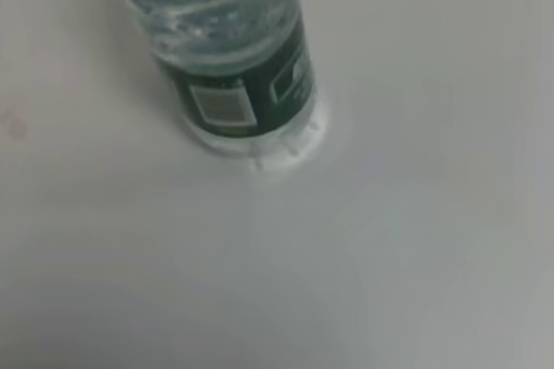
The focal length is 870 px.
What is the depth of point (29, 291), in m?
0.369
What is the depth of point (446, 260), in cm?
37.5
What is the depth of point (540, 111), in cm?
40.1
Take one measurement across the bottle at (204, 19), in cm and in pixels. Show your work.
True size ≈ 5.4 cm
Opposite edges: (145, 32), (297, 0)
Size in pixels = √((297 - 145)² + (32 - 0)²) = 155 px
